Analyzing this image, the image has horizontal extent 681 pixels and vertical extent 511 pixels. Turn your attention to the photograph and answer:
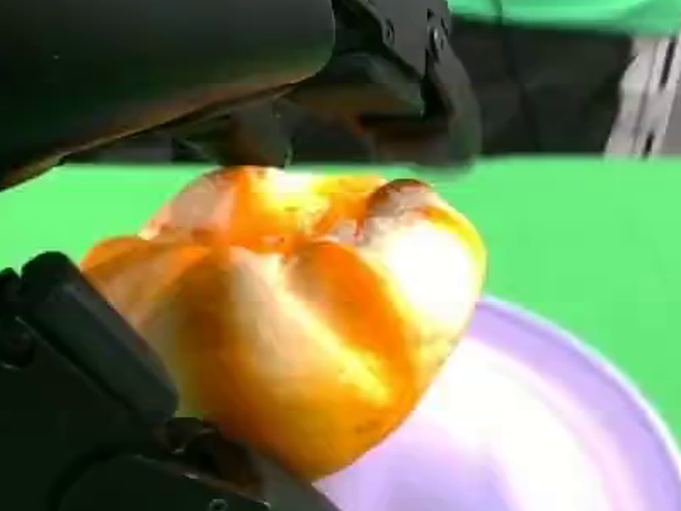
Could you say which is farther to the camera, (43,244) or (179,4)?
(43,244)

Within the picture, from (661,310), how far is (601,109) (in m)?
0.703

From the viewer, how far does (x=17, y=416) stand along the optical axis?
7.8 centimetres

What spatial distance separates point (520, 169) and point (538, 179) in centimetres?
2.2

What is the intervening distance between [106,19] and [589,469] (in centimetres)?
20.4

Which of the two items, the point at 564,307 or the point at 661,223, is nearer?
the point at 564,307

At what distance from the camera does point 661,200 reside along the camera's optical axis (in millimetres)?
434

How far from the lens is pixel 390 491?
0.215m

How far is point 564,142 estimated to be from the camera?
0.962 metres

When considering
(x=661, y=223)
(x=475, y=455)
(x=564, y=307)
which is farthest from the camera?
(x=661, y=223)

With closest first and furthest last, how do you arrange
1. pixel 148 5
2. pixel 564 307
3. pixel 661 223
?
pixel 148 5
pixel 564 307
pixel 661 223

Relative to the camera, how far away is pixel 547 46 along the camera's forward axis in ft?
2.971

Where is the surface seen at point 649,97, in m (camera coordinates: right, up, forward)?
(0.437, 0.224, 0.938)

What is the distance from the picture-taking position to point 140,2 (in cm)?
6.5

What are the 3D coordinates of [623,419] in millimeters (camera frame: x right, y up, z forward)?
(91, -53, 215)

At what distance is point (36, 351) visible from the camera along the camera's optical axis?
0.077m

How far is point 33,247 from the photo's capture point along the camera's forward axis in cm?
36.9

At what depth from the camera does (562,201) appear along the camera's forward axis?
430 millimetres

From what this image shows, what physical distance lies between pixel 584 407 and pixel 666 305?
0.392ft

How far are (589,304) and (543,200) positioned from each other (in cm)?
12.8

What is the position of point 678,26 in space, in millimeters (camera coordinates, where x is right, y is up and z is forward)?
(459, 313, 897)

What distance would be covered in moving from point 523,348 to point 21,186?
35.3 centimetres

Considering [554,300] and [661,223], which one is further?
[661,223]
